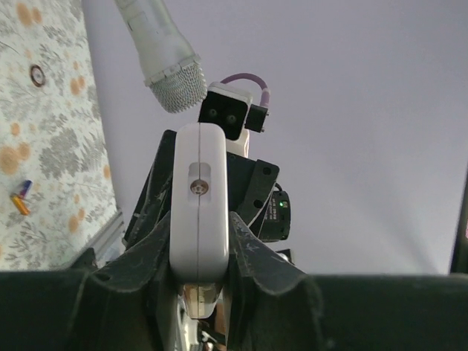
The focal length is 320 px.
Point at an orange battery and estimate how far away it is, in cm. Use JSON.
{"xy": [18, 202], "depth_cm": 50.5}
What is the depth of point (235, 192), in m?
0.264
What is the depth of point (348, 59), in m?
0.774
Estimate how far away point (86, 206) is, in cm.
73.6
